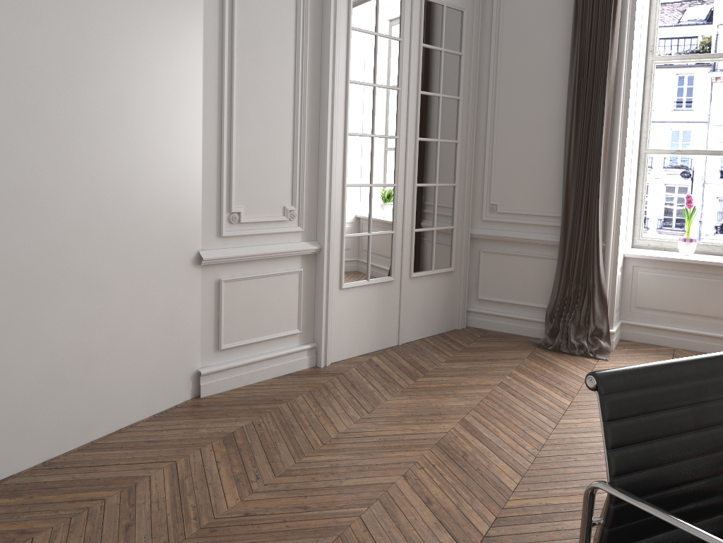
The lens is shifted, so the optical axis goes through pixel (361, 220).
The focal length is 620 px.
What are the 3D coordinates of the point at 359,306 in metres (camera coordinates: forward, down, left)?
(4.25, 0.58, 0.01)

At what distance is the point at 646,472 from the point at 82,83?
2.56 meters

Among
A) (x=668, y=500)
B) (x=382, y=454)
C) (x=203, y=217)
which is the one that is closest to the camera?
(x=668, y=500)

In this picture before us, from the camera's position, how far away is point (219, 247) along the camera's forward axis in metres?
3.50

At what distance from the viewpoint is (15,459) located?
2.57 meters

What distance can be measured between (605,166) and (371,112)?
5.69 feet

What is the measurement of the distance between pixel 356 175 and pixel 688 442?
3.01 m

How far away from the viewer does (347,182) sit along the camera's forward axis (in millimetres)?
4073

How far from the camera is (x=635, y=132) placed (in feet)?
15.7

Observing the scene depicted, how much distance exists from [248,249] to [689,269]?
10.8 feet

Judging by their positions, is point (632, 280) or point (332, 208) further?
point (632, 280)

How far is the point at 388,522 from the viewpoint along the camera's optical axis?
232cm

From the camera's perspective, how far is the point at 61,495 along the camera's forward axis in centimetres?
243

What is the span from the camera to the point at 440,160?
15.5 feet

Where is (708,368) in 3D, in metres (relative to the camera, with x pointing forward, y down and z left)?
(1.38, 0.33, -0.77)

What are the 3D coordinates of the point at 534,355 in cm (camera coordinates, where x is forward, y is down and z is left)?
(444, 96, -123)

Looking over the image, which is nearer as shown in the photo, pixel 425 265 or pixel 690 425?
pixel 690 425

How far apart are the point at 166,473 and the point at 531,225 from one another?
3.28 metres

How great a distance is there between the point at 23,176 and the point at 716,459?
252cm

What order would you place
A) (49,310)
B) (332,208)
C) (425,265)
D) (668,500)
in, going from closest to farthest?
(668,500) → (49,310) → (332,208) → (425,265)

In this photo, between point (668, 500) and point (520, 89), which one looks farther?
point (520, 89)

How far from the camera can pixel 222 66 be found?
3402 millimetres

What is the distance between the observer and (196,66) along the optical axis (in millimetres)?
3286
